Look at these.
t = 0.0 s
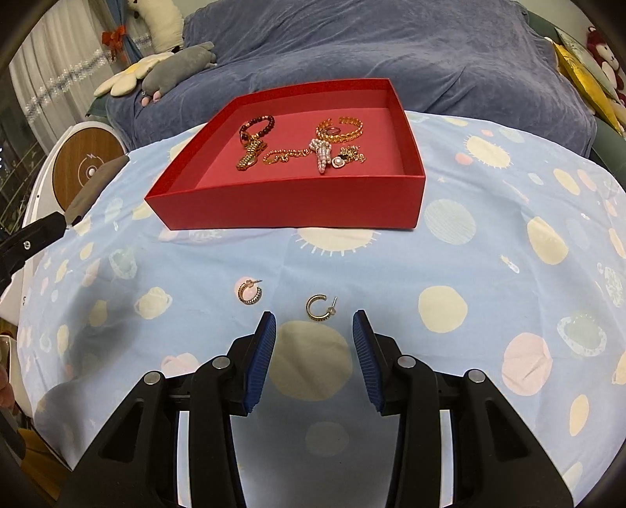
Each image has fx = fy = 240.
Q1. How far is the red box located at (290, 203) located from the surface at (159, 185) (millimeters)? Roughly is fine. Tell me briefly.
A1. The distance is about 148 mm.

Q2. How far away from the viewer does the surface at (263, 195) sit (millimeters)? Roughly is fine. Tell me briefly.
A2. It's about 165 mm away.

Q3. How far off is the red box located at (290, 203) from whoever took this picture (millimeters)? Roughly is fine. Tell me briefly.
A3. The red box located at (290, 203) sits about 169 mm away.

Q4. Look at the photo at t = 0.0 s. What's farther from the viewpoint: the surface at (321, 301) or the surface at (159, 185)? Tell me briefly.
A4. The surface at (159, 185) is further.

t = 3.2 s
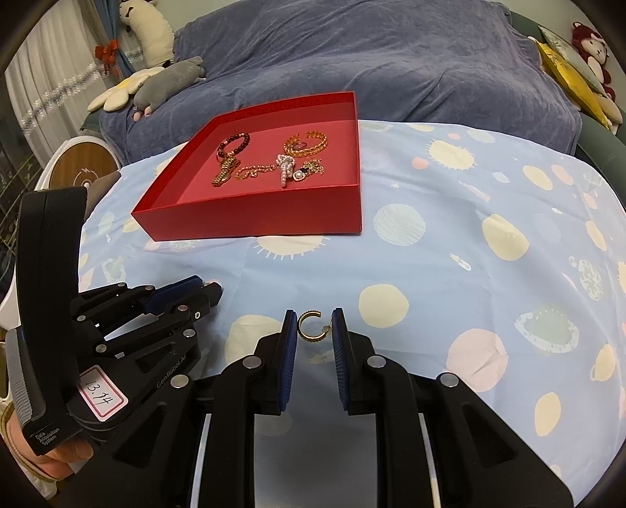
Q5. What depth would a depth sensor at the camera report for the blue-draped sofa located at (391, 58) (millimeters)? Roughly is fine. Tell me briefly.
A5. Close to 623 mm.

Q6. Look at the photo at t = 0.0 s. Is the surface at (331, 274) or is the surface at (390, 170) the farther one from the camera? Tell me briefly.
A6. The surface at (390, 170) lies farther out.

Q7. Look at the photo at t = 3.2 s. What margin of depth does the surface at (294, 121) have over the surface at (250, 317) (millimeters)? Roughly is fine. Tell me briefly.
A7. Looks like 172 mm.

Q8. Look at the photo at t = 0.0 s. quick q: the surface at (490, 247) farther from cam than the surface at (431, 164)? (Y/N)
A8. N.

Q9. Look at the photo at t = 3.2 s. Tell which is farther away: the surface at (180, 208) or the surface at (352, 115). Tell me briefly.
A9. The surface at (352, 115) is deeper.

